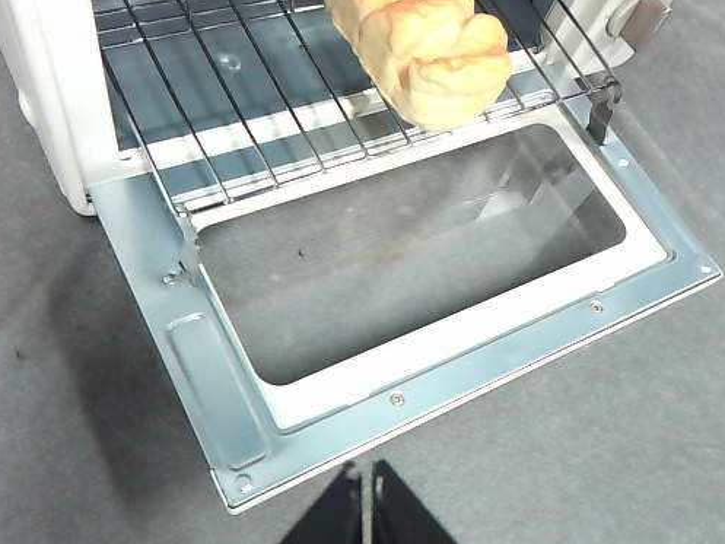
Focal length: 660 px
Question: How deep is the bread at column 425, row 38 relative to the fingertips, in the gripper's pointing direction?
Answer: Approximately 7.9 inches.

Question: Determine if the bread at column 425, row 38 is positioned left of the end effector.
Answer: no

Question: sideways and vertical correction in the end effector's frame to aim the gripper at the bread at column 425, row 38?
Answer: Right: 1.0 inches and up: 3.4 inches.

